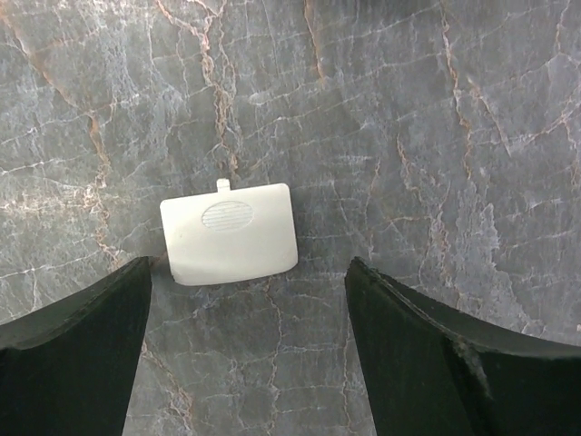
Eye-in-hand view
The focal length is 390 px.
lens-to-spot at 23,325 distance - 0.08 metres
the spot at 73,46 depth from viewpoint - 0.13 metres
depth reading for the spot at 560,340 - 0.19 metres
